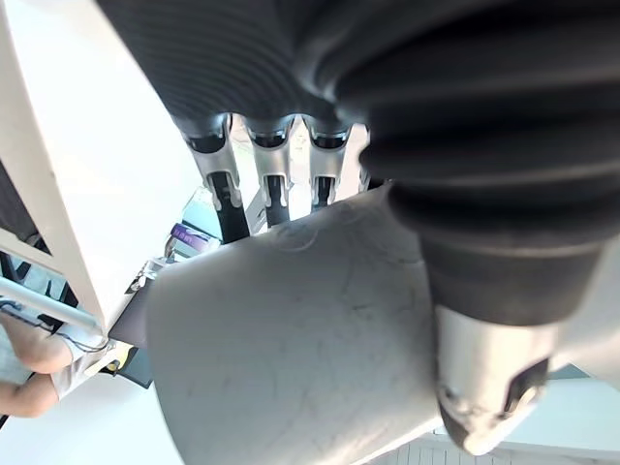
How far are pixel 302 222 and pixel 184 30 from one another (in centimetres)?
5.9

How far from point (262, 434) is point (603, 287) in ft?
0.35

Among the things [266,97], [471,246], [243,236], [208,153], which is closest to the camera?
[471,246]

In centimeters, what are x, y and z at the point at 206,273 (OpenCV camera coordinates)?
(-3.6, 1.0, 9.3)

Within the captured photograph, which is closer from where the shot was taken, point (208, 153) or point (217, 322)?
point (217, 322)

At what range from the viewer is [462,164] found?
48 mm

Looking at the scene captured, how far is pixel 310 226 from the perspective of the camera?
97mm

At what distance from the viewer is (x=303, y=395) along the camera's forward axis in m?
0.08

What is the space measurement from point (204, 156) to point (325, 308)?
0.256ft

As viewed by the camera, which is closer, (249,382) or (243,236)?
(249,382)

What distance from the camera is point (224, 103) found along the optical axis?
0.264ft

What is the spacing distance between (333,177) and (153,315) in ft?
0.33

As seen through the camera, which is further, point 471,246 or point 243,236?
point 243,236

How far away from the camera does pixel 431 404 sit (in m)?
0.08

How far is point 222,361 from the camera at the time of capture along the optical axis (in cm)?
8.2

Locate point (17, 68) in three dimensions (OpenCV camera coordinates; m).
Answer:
(-0.208, -0.118, 0.196)

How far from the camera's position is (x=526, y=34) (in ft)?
0.13

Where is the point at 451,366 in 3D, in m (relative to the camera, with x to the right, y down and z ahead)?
(0.032, 0.031, 0.073)

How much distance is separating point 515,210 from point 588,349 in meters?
0.07

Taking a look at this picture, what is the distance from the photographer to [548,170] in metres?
0.04

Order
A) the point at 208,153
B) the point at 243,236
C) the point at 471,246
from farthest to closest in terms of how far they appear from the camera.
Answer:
the point at 243,236 → the point at 208,153 → the point at 471,246

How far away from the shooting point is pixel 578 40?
39 mm

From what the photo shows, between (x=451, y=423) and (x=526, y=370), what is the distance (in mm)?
30
